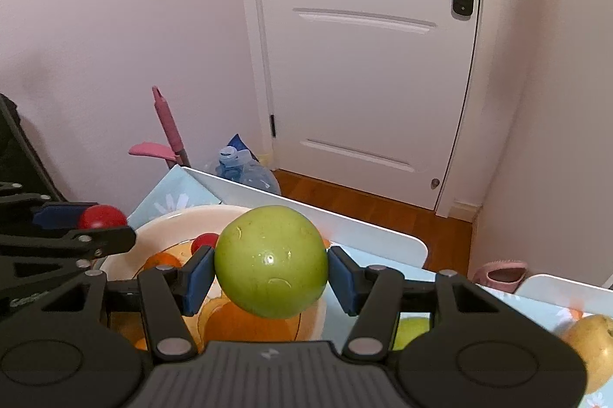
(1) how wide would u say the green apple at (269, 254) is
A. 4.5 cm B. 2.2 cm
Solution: A
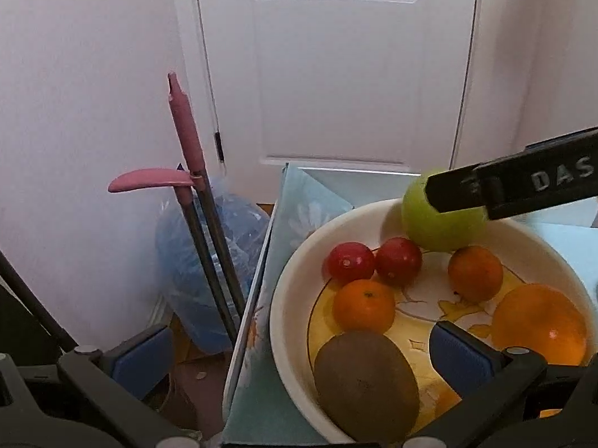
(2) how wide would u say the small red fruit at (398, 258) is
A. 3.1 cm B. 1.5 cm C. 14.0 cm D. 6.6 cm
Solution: A
